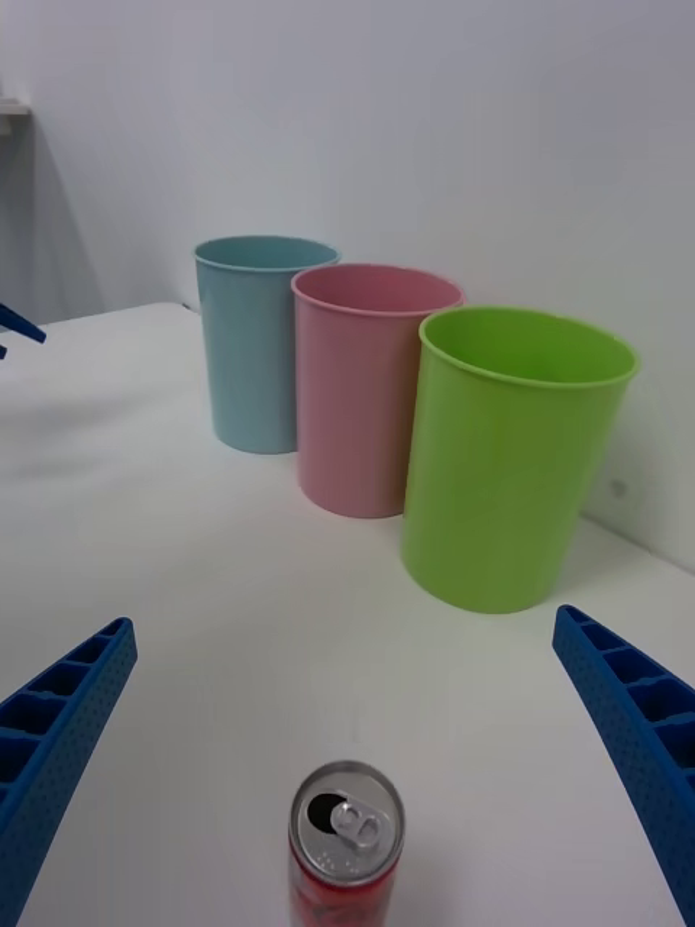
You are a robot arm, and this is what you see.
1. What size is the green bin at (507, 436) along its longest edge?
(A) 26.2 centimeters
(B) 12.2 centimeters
(A) 26.2 centimeters
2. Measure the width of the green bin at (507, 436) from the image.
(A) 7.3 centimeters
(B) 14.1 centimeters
(B) 14.1 centimeters
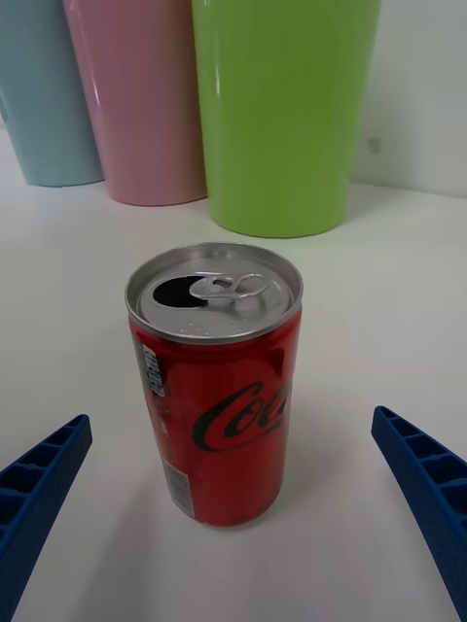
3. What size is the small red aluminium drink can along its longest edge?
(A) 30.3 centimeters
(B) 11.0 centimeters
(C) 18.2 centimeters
(B) 11.0 centimeters
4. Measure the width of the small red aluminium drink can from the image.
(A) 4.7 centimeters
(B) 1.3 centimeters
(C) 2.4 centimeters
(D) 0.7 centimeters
(A) 4.7 centimeters
